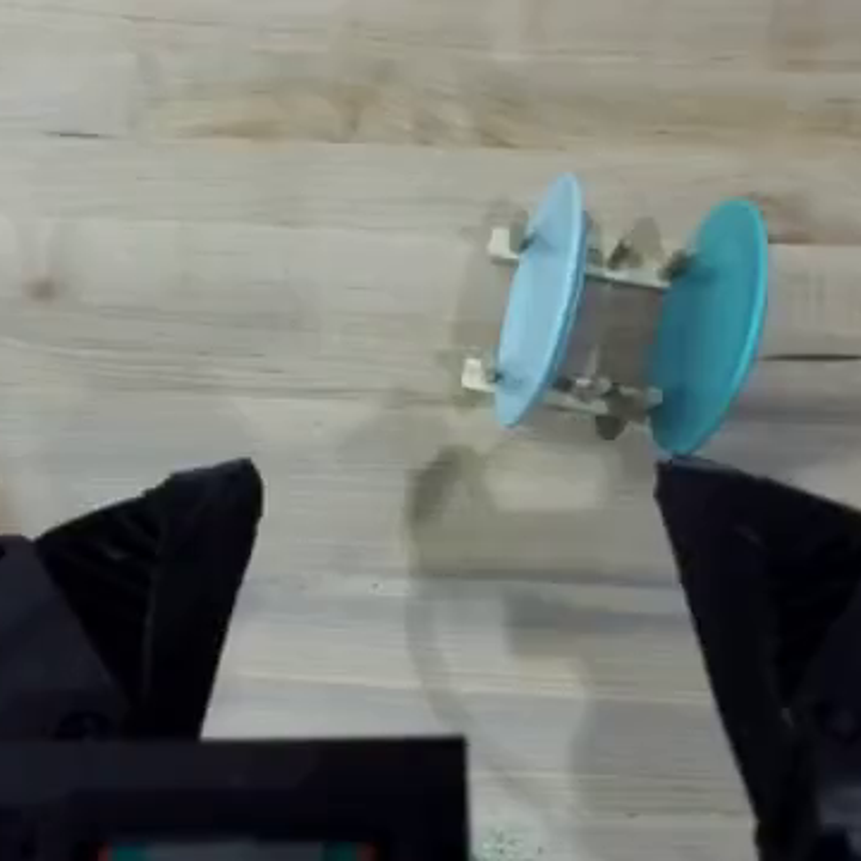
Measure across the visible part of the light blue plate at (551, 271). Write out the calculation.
Physical size ≈ 10.5 cm
Edges: (512, 424), (573, 180)
Size in the image = √((573 - 512)² + (424 - 180)²) = 252 px
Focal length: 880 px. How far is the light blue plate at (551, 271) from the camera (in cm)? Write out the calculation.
Depth = focal length × physical size / size in the image = 880 × 10.5 / 252 = 36.7 cm
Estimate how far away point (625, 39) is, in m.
0.459
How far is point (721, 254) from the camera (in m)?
0.379
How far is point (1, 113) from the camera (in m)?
0.472
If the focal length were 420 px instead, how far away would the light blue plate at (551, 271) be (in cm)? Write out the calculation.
Depth = focal length × physical size / size in the image = 420 × 10.5 / 252 = 17.5 cm
